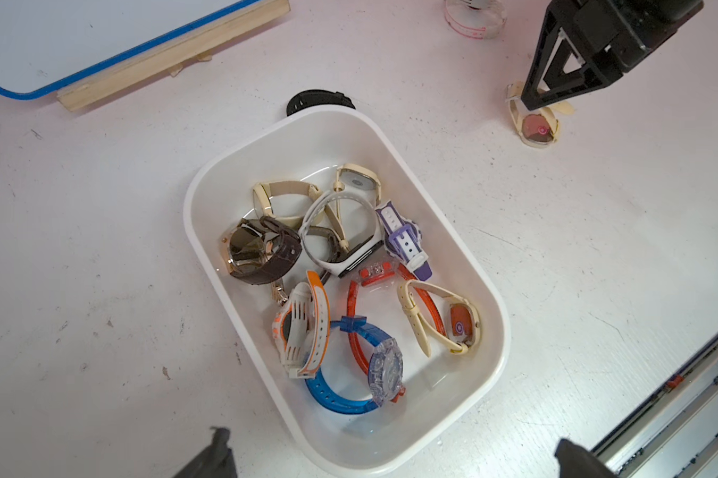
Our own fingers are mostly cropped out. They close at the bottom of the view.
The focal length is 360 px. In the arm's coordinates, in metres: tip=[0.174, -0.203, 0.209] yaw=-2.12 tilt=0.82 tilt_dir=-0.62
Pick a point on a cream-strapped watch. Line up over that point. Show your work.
Cream-strapped watch: at (465, 325)
Spot straight below the gripper: (373, 425)
Error right in the image ≈ 0.073 m
Error up in the image ≈ 0.069 m
Image right, in the arm's axes = (cos(yaw), sin(yaw)) = (cos(-2.12), sin(-2.12)) = (-0.522, -0.853)
Image up, in the arm's axes = (-sin(yaw), cos(yaw)) = (0.853, -0.522)
Move = error right × image right + error up × image up = 0.073 × (-0.522, -0.853) + 0.069 × (0.853, -0.522) = (0.021, -0.098) m
Target = tip + move = (0.174, -0.203) + (0.021, -0.098) = (0.195, -0.301) m
Distance to move = √(0.021² + (-0.098)²) = 0.100 m
Lined up to begin with (within 0.02 m)? 0.100 ≥ 0.02, so no
